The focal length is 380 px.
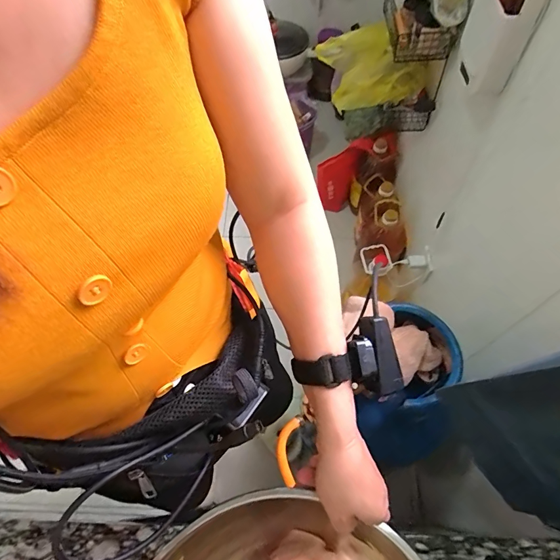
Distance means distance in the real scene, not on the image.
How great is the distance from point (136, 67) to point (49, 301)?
117 mm

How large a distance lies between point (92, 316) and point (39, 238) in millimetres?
50

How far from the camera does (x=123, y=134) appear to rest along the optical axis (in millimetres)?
181

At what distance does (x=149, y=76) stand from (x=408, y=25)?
97.6cm

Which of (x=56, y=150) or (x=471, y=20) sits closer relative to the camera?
(x=56, y=150)

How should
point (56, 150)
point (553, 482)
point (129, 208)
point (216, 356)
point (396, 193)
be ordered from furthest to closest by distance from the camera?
1. point (396, 193)
2. point (553, 482)
3. point (216, 356)
4. point (129, 208)
5. point (56, 150)

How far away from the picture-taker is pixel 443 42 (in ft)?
2.850

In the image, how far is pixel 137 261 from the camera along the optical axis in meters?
0.210

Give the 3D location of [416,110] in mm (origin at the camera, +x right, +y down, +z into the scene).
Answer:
(389, -485, 1086)

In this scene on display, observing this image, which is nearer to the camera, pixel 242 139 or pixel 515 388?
pixel 242 139

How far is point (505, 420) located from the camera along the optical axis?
46.7 centimetres

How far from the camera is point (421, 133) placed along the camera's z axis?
1135 mm

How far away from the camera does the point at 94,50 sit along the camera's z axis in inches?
6.21

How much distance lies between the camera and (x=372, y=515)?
34.0 centimetres

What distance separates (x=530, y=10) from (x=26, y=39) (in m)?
0.721

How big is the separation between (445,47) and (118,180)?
38.09 inches

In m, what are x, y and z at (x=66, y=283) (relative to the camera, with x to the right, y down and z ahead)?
(-0.104, 0.002, 0.185)

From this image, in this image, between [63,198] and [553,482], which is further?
[553,482]

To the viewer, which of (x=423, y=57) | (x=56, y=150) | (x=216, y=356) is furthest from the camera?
(x=423, y=57)

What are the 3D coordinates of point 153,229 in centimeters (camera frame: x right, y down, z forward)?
(-7.0, -2.8, 21.0)

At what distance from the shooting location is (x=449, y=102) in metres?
0.958

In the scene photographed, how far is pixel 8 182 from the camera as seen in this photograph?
0.164 meters

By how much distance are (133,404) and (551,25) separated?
739 millimetres
